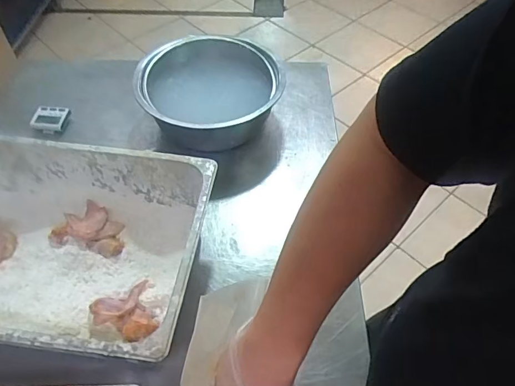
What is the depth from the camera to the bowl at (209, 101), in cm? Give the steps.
Edges: (134, 87), (284, 87)
Actual span parallel to the image plane ≈ 32.9 cm
Span in pixels = 284 − 134 = 150 px
Focal length ≈ 420 px
Distance from the camera = focal length × actual span ÷ span in pixels = 420 × 32.9 ÷ 150 = 92.1 cm
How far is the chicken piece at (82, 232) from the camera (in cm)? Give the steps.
Edges: (52, 229), (124, 228)
Actual span parallel to the image plane ≈ 12.3 cm
Span in pixels = √((124 − 52)² + (229 − 228)²) = 72 px
Distance from the camera = focal length × actual span ÷ span in pixels = 420 × 12.3 ÷ 72 = 71.8 cm
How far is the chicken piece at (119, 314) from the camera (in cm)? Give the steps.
Edges: (91, 323), (159, 322)
Actual span parallel to the image plane ≈ 10.5 cm
Span in pixels = √((159 − 91)² + (323 − 322)²) = 68 px
Distance from the camera = focal length × actual span ÷ span in pixels = 420 × 10.5 ÷ 68 = 64.9 cm
